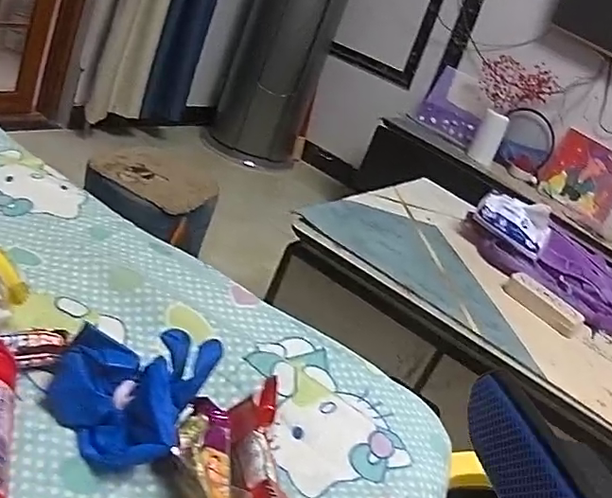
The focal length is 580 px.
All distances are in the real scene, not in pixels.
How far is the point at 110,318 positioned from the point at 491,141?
1970 millimetres

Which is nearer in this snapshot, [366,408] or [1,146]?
[366,408]

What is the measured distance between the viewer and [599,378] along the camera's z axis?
864 mm

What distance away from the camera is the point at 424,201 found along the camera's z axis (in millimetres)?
1330

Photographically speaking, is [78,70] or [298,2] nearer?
[78,70]

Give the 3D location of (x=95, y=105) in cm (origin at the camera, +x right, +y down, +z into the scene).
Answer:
(-76.7, -52.8, 199.6)

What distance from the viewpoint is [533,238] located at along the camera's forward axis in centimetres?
112.9

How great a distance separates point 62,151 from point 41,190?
64.86 inches

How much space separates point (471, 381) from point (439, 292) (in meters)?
0.15

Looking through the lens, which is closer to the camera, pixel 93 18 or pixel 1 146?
pixel 1 146

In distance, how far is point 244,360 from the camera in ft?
1.08

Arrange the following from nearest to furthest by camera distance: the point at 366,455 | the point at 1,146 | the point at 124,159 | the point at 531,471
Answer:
the point at 531,471 → the point at 366,455 → the point at 1,146 → the point at 124,159

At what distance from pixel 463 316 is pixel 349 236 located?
0.24 meters

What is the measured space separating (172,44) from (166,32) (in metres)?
0.09

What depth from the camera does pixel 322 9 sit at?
227.9 centimetres

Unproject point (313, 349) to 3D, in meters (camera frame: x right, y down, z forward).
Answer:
(0.006, 0.065, 0.376)

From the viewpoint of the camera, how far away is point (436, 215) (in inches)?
50.65

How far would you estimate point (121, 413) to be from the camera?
0.24 m

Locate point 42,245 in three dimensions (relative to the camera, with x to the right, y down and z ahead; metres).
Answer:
(-0.173, -0.001, 0.357)

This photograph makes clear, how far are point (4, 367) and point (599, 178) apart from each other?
227.7cm

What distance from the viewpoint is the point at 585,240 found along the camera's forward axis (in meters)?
1.79

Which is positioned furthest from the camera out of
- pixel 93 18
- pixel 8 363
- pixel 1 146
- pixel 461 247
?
pixel 93 18

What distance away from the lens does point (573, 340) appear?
0.96m
